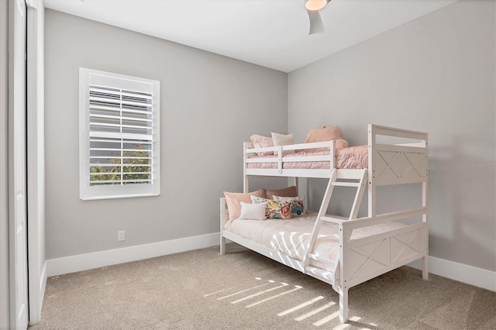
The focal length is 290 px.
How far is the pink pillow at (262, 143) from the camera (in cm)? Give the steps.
Edge pixels: (250, 140), (272, 140)
Physical size ≈ 27.4 cm
Apparent size = 272 - 250 = 22 px
Distance from the camera = focal length × physical size / apparent size = 290 × 27.4 / 22 = 361.2 cm
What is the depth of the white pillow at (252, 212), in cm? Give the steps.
Edge pixels: (240, 210), (265, 211)
Physical size ≈ 29.4 cm
Apparent size = √((265 - 240)² + (211 - 210)²) = 25 px
Distance from the camera = focal length × physical size / apparent size = 290 × 29.4 / 25 = 341.0 cm
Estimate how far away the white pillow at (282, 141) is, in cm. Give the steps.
Edge pixels: (272, 142), (293, 142)
Physical size ≈ 25.6 cm
Apparent size = 293 - 272 = 21 px
Distance from the camera = focal length × physical size / apparent size = 290 × 25.6 / 21 = 353.5 cm
